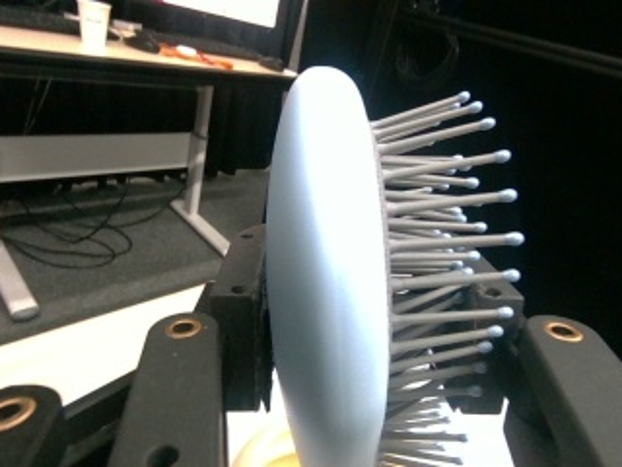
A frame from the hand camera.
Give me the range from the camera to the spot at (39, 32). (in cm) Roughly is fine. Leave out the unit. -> 101
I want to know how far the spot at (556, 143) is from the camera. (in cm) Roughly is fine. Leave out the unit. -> 108
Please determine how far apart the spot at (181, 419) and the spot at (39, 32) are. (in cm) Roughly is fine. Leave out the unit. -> 126
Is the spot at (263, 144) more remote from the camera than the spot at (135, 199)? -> yep
